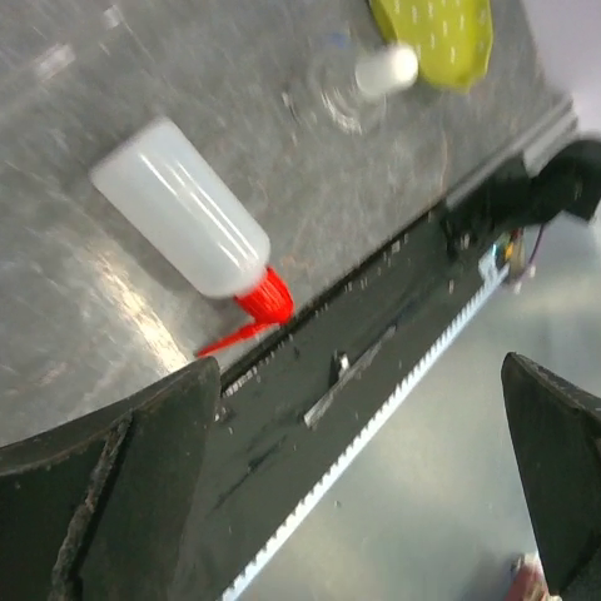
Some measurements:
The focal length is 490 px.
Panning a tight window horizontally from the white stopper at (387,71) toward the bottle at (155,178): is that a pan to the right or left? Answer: Left
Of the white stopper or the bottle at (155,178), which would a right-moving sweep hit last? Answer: The white stopper
